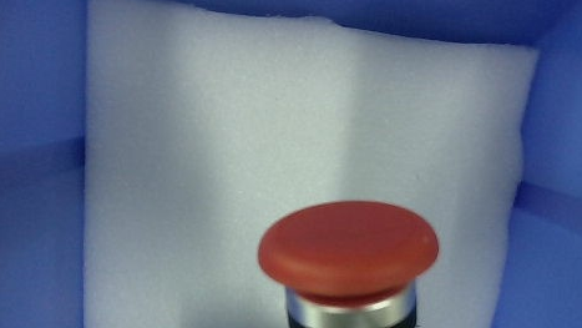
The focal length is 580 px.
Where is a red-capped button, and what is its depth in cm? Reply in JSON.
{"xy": [347, 262], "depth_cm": 13.5}
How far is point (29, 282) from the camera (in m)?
0.183
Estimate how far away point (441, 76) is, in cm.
22.6
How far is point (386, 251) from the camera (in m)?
0.138
